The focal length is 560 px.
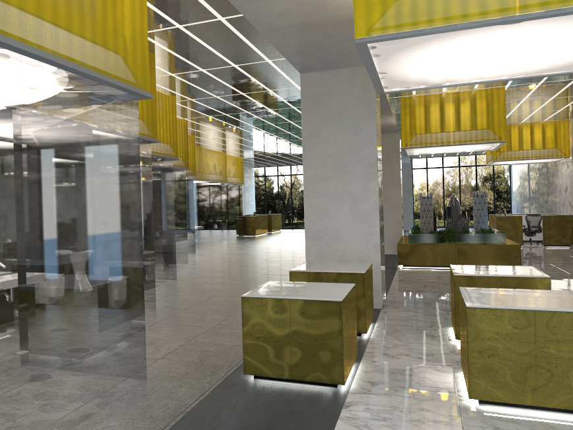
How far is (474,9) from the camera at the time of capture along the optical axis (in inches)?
251

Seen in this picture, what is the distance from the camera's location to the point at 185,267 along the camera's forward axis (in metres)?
21.7

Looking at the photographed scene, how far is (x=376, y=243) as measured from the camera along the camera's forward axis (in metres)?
13.3

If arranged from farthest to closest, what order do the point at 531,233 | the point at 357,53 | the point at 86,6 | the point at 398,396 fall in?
1. the point at 531,233
2. the point at 357,53
3. the point at 398,396
4. the point at 86,6

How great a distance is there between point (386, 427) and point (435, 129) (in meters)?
15.6

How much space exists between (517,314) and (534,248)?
24.3 metres

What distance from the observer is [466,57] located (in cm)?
790

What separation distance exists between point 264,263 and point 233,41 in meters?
12.3

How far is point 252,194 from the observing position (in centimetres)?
5337

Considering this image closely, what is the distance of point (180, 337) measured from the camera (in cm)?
1001

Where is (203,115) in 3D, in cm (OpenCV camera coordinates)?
(-315, -388, 2179)

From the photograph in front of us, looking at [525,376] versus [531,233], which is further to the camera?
[531,233]

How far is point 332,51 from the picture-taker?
38.4 feet

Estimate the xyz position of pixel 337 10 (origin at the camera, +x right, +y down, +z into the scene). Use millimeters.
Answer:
(768, -3201, 9269)

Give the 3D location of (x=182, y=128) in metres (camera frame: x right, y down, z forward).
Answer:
(-4.09, -3.48, 22.35)

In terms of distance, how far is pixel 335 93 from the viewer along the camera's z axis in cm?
1336

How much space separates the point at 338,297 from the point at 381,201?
6.94 m

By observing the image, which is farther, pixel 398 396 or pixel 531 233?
pixel 531 233

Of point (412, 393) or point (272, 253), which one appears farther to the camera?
point (272, 253)

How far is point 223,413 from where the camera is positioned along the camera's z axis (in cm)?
645

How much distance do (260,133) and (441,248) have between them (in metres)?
11.0

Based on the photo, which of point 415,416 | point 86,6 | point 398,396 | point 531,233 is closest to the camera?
point 86,6

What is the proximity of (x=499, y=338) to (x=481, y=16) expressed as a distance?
3.46 meters
